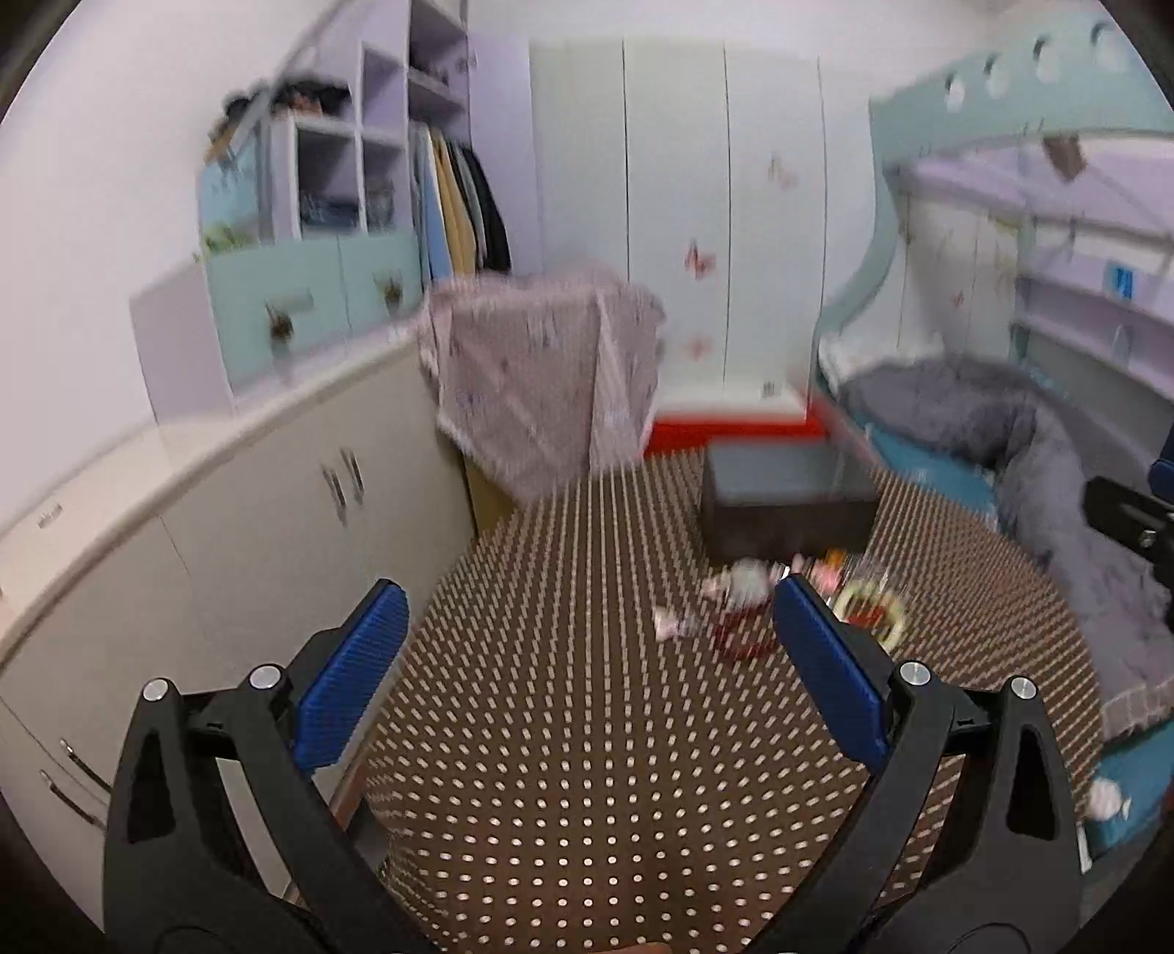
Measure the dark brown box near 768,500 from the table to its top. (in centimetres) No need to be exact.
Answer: about 7 cm
